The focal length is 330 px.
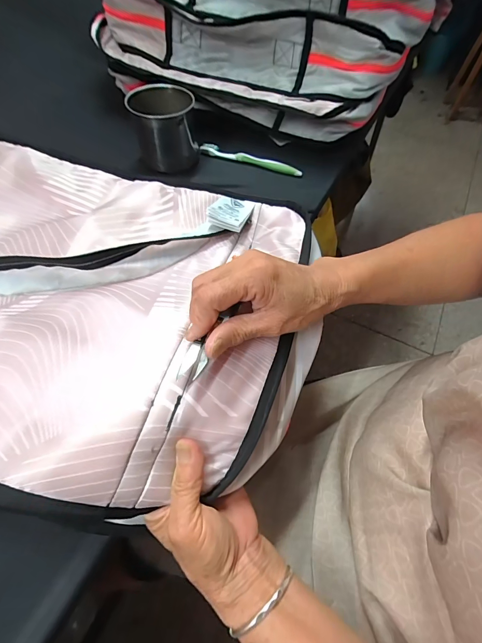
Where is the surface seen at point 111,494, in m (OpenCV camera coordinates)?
(-0.087, 0.118, 0.234)

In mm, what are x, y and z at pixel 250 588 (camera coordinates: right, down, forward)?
(8, 196, 241)

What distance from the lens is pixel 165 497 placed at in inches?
9.79

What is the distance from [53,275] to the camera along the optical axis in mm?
359

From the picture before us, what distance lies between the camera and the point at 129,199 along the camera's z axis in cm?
42.6

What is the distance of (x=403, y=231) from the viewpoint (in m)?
1.795

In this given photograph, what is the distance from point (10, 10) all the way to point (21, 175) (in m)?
0.800

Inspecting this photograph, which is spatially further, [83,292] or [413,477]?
[83,292]

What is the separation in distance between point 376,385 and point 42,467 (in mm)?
351

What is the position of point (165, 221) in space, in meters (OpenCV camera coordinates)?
(-0.088, -0.119, 0.407)

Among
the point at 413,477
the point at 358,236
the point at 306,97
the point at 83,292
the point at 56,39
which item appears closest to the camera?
the point at 413,477

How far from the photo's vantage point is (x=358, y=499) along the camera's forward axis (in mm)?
312

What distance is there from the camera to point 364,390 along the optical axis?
411mm

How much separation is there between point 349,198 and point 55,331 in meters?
1.022

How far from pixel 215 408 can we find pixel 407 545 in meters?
0.191

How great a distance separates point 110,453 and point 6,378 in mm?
111

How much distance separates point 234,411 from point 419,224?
1.993 meters

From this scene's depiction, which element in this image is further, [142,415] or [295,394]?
[295,394]

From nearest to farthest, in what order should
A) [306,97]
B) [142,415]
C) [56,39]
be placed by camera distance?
[142,415]
[306,97]
[56,39]

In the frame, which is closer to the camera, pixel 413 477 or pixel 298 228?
pixel 413 477

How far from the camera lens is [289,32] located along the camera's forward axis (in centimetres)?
52.6

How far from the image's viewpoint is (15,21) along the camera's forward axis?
881mm

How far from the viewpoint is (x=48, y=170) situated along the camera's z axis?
17.21 inches
